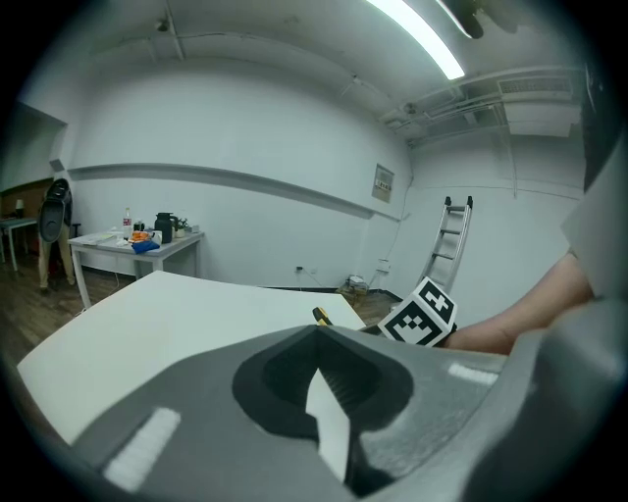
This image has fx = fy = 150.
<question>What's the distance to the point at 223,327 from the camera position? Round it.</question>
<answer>0.3 m</answer>
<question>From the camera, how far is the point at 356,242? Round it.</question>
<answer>2.2 m</answer>
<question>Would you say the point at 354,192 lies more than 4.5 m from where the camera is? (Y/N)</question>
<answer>N</answer>
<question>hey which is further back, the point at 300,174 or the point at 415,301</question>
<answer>The point at 300,174</answer>
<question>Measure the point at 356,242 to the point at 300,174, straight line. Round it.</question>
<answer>1.3 m</answer>
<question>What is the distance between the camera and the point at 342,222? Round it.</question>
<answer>2.1 m</answer>
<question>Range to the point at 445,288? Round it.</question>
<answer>1.5 m</answer>
